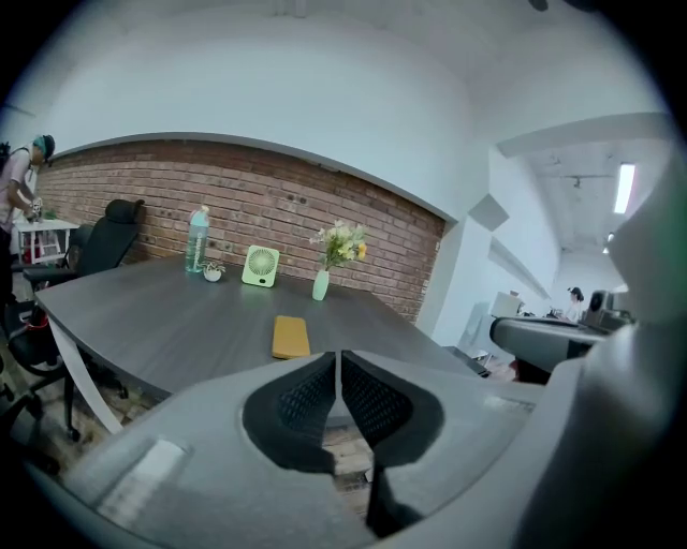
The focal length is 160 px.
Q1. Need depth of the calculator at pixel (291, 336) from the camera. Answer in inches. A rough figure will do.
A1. 14 inches

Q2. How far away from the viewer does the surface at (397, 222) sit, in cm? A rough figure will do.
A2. 105 centimeters

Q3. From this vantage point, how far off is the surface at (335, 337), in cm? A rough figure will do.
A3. 43 centimeters

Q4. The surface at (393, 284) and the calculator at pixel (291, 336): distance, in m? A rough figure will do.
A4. 0.93 meters

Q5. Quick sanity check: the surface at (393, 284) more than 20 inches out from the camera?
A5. yes

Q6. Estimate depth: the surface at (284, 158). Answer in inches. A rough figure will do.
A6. 31 inches

